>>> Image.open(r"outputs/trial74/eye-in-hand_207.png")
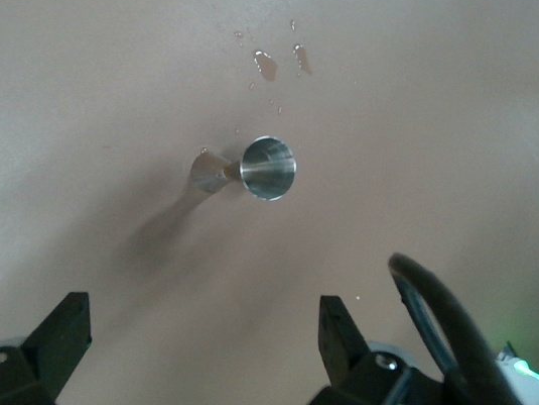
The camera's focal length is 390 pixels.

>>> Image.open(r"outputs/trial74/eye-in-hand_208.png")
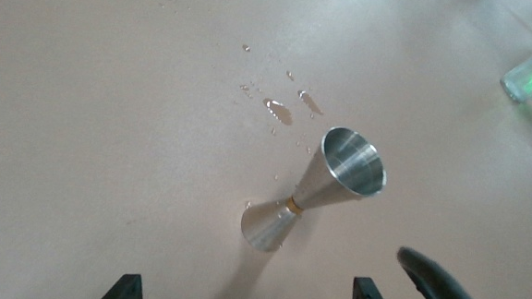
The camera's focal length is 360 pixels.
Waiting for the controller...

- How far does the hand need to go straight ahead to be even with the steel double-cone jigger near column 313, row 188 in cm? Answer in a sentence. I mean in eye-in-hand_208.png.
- Measured along the approach axis, the fingertips are short of the steel double-cone jigger near column 313, row 188 by 6.1 centimeters.
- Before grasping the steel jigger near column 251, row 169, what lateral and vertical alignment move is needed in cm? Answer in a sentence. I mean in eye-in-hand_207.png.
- For a straight-on approach to the steel jigger near column 251, row 169, shift the end effector 2.8 centimeters to the right and 4.7 centimeters up.
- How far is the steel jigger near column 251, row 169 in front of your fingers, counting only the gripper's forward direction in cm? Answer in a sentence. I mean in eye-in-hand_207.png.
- Measured along the approach axis, the fingertips are short of the steel jigger near column 251, row 169 by 15.1 centimeters.
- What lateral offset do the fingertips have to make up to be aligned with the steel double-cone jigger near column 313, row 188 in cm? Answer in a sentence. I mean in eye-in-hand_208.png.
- The left-right offset of the steel double-cone jigger near column 313, row 188 with respect to the end effector is 3.7 centimeters to the right.
